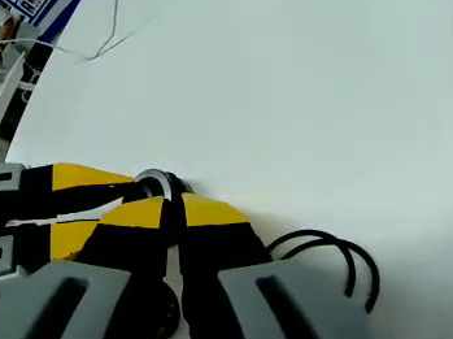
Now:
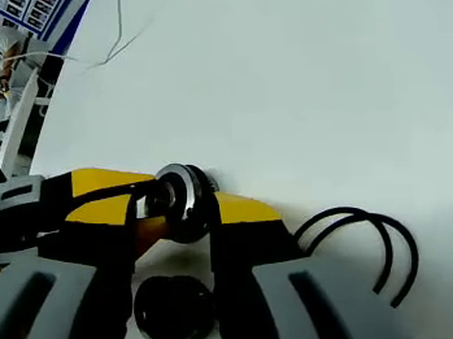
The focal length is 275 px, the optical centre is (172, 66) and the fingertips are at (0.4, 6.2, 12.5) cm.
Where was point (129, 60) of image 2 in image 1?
[119, 58]
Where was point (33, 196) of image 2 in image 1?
[12, 184]
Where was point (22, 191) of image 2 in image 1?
[2, 178]
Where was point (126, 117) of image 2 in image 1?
[111, 116]
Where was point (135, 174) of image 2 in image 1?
[115, 175]
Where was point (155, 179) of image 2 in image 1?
[133, 182]
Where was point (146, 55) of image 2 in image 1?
[138, 56]
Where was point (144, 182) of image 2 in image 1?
[124, 184]
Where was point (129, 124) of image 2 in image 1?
[113, 123]
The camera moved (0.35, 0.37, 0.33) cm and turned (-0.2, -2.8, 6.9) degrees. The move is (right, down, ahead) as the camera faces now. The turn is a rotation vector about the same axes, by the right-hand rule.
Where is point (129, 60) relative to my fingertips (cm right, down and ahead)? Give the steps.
Same point in image 1: (119, 58)
Lens distortion: small
Without the rotation = (119, 58) rotated by (0.2, 2.8, -6.9) degrees = (132, 63)
Disparity in x = 132 - 129 = 3 px, too small to triangulate
Depth by eye ~ 31.9 cm
Right of the camera = (x - centre x) * depth / focal length = (129 - 172) * 31.9 / 275 = -5.0 cm
Down from the camera = (y - centre y) * depth / focal length = (60 - 66) * 31.9 / 275 = -0.7 cm
Offset = (right, down, depth) - fingertips = (-5.0, -0.7, 31.9) - (0.4, 6.2, 12.5) = (-5.4, -6.9, 19.4) cm
Would closing now pinch that exact spot? no
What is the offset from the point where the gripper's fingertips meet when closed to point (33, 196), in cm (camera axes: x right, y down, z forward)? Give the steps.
Same point in image 1: (12, 184)
Lens distortion: too large to triangulate
Depth by eye ~ 13.2 cm
Right of the camera ~ -8.1 cm
Down from the camera ~ 7.6 cm
Offset = (right, down, depth) - fingertips = (-8.1, 7.6, 13.2) - (0.4, 6.2, 12.5) = (-8.5, 1.4, 0.7) cm
Would closing now pinch that exact spot? no
